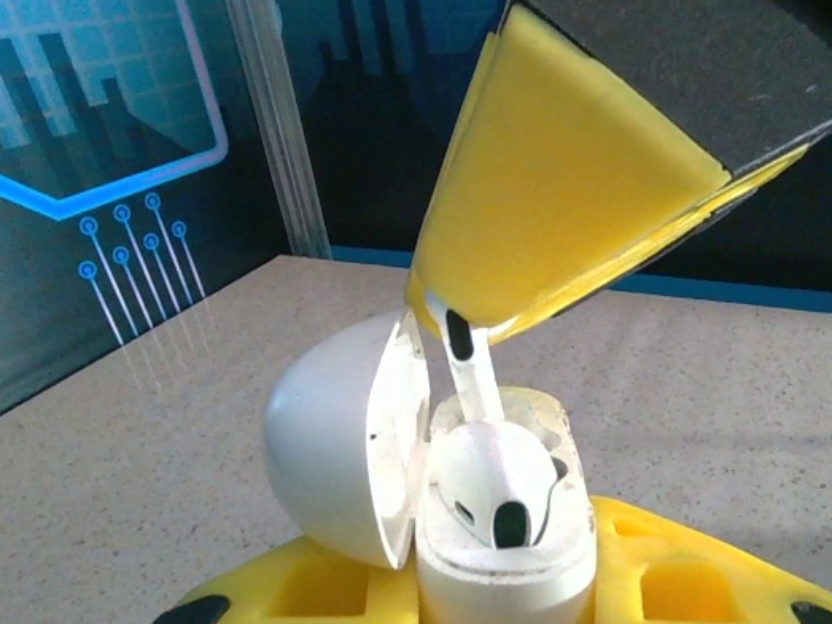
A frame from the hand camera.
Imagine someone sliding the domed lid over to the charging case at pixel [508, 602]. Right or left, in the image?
Right
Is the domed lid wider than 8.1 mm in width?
Yes
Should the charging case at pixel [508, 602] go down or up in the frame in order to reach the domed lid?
Up
